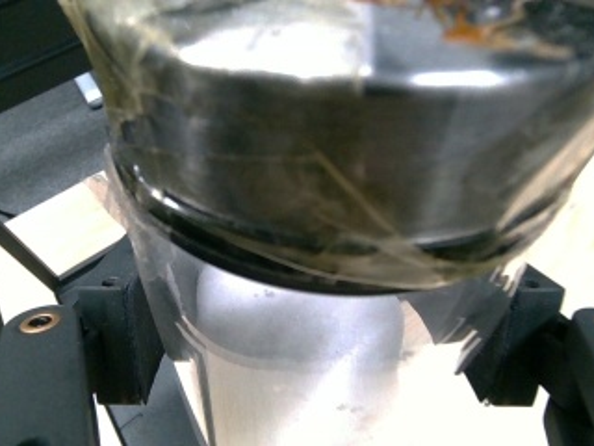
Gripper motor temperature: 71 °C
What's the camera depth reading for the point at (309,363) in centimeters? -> 6.6
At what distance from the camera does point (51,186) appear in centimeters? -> 124.6
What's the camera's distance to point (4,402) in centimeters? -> 5.1
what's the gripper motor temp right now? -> The gripper motor is at 71 °C.
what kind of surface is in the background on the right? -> A pale, brightly lit surface
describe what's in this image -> A close-up of a see-through container with a shiny metallic top wrapped in clear tape, sitting between two black gripper jaws.
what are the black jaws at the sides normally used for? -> They're for gripping and holding objects.
